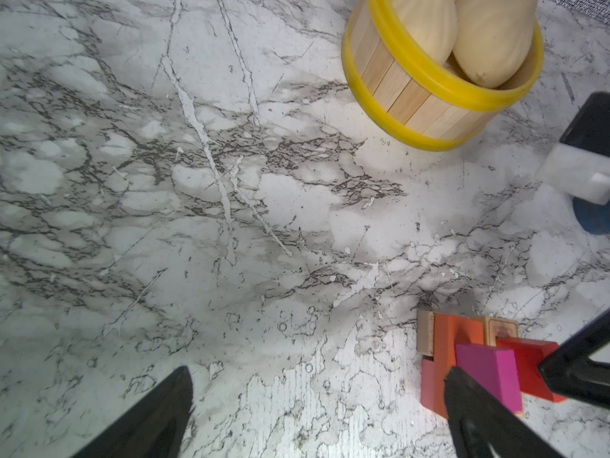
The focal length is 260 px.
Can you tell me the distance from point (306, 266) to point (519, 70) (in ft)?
0.81

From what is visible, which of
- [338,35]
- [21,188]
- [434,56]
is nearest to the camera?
[21,188]

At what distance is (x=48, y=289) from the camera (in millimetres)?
149

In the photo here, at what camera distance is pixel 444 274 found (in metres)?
0.21

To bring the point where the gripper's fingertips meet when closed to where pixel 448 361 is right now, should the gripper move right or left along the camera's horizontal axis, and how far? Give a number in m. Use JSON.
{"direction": "right", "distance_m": 0.091}

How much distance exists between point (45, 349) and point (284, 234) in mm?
144

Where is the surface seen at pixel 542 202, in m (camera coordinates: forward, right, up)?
(0.261, 0.253, 0.026)

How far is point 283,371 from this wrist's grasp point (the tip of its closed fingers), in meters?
0.08

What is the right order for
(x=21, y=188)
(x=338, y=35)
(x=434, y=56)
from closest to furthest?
(x=21, y=188) < (x=434, y=56) < (x=338, y=35)

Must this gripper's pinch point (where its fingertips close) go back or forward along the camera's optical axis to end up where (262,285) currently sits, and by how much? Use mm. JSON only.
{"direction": "forward", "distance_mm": 83}

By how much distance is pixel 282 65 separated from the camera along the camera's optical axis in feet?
0.74

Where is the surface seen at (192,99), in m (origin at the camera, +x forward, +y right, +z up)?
(0.198, -0.083, 0.090)

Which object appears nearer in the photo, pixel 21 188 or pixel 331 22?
pixel 21 188

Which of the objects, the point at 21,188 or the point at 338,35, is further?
the point at 338,35

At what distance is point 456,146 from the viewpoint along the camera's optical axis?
0.803 feet

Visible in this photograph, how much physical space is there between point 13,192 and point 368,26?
25.4 cm

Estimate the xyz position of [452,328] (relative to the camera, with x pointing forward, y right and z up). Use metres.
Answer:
(0.169, 0.101, -0.064)

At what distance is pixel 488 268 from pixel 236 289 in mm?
217

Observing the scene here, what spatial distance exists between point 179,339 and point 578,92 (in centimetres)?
52.8

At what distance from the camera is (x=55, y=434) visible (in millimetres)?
134

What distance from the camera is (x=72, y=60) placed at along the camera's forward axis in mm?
185

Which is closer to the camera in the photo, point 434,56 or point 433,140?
point 434,56

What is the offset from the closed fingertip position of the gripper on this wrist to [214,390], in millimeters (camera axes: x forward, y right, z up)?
(61, -58, -38)

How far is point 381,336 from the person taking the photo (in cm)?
18.6

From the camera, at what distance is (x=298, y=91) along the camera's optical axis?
222 millimetres

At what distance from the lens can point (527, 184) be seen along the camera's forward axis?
26.2 centimetres

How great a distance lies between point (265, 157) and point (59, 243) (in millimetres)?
135
